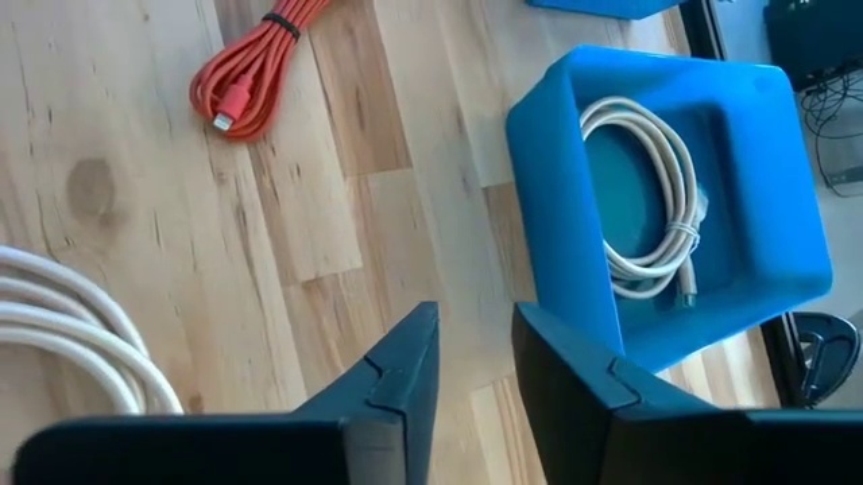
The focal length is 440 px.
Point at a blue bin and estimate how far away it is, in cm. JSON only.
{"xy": [796, 231], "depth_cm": 35.6}
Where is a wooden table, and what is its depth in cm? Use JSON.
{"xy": [337, 202], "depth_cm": 23.3}
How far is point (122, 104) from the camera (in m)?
0.192
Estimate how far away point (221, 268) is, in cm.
20.2
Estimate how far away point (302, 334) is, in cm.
21.5
